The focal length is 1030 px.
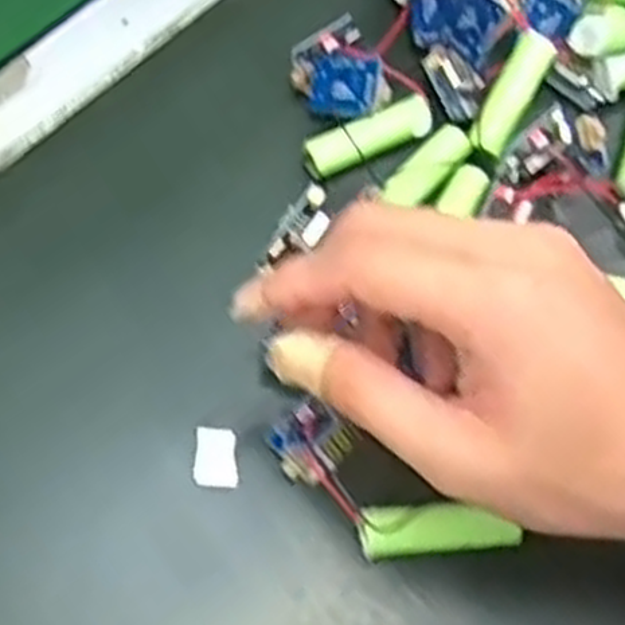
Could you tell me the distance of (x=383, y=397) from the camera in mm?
284

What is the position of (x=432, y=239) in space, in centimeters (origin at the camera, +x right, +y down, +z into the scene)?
(3.2, -1.9, 27.5)

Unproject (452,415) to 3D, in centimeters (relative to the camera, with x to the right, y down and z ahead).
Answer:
(3.7, 2.7, 27.7)

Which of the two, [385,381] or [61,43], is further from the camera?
[61,43]

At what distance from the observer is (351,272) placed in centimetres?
27.3

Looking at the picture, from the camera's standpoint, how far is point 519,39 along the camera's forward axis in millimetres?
399

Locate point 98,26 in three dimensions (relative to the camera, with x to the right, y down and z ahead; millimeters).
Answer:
(-90, -120, 424)

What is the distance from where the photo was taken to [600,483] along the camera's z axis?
27.4cm

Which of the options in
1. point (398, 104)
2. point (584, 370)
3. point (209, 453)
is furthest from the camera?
point (398, 104)

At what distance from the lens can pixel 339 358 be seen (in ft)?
0.95

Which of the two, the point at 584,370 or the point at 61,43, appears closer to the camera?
the point at 584,370

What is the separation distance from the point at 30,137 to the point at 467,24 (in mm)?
176

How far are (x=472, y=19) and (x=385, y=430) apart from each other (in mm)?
188

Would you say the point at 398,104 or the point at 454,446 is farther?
the point at 398,104

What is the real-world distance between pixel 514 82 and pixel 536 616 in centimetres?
19.6

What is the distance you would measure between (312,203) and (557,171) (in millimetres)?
92

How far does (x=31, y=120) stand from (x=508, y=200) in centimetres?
18.8

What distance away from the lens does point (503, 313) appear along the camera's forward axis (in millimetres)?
262

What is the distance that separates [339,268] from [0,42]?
0.822ft

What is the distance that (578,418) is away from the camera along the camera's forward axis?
0.879 feet

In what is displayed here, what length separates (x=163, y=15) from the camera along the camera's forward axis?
1.399 ft

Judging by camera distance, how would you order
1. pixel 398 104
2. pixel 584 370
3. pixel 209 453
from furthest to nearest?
pixel 398 104 > pixel 209 453 > pixel 584 370

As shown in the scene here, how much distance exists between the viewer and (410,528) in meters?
0.33
